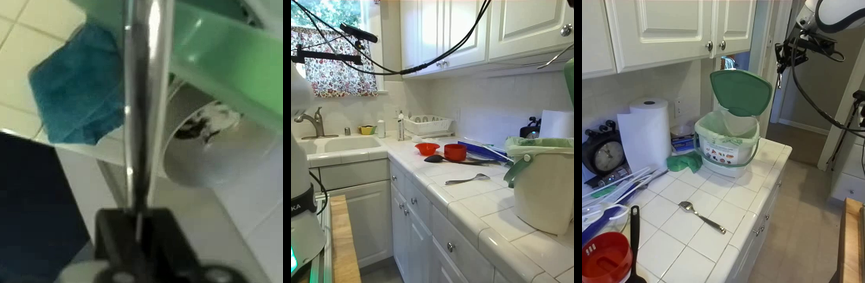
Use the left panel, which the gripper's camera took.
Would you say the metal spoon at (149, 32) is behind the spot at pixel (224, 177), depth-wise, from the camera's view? no
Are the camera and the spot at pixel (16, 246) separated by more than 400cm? no
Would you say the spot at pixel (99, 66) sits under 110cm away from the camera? yes
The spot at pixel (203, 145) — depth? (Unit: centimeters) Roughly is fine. 87cm
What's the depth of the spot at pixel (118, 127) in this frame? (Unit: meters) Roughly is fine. 0.79m
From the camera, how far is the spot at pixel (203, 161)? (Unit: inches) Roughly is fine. 34in
